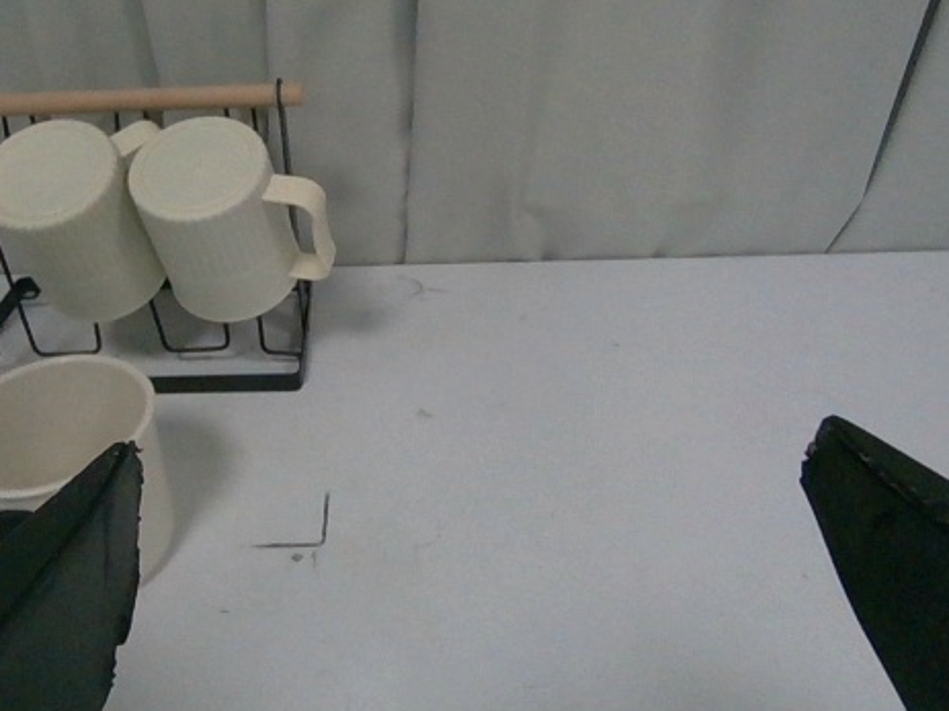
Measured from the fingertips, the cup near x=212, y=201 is 0.328 m away.
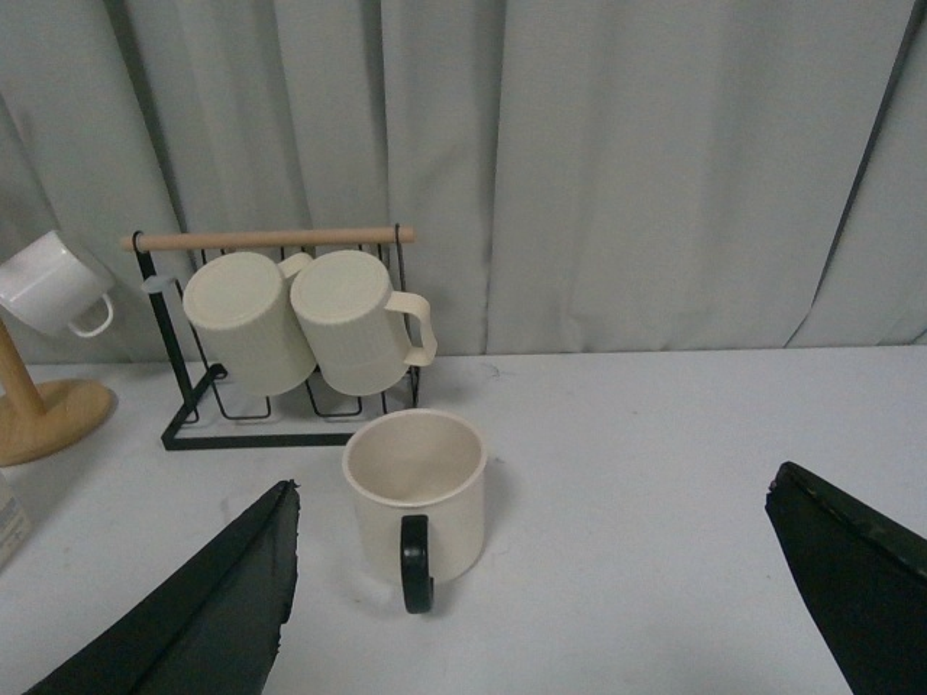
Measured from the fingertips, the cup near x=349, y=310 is 0.327 m away.
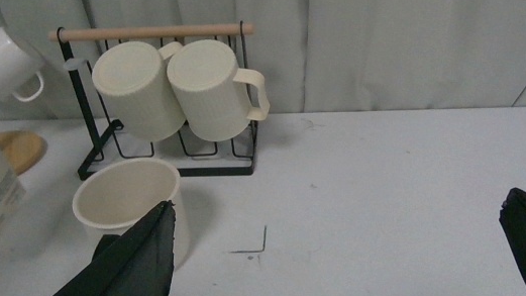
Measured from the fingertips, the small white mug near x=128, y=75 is 0.367 m away.
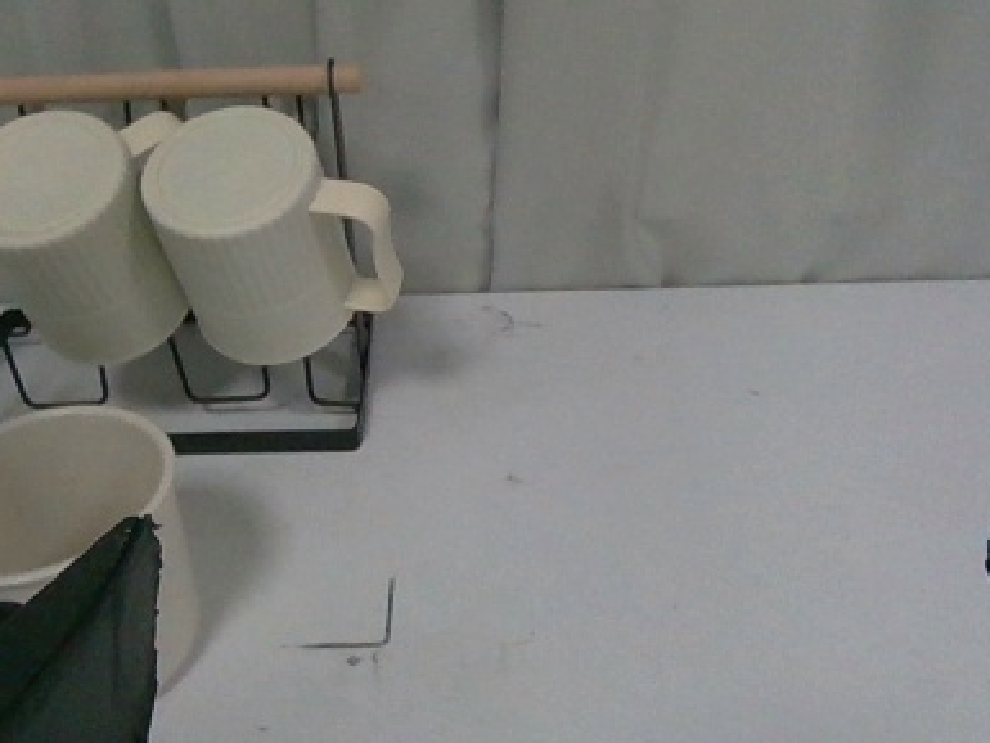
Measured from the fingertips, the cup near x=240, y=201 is 0.332 m away.
